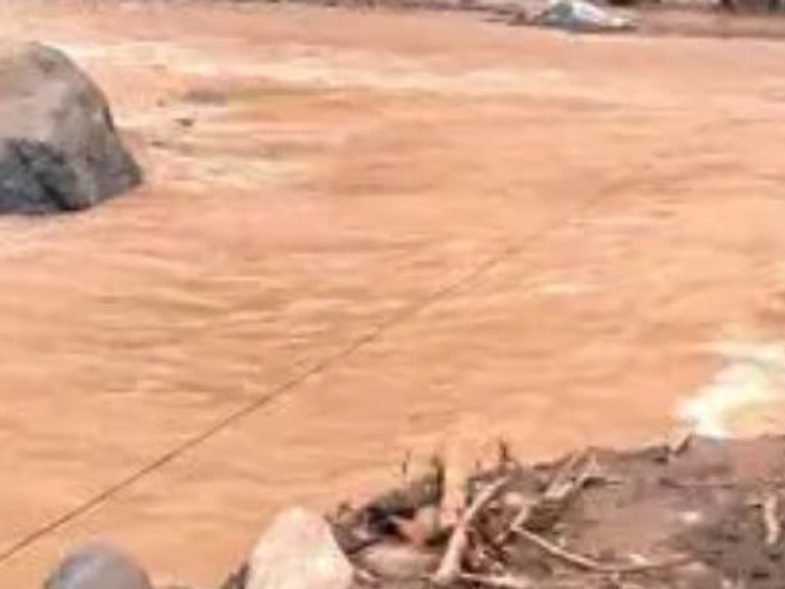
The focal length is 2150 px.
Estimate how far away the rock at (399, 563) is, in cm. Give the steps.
Opposite edges: (353, 557), (435, 564)
Physical size ≈ 29.0 cm
Size in the image = √((435 - 353)² + (564 - 557)²) = 82 px
Depth = focal length · physical size / size in the image = 2150 · 29.0 / 82 = 760.4 cm
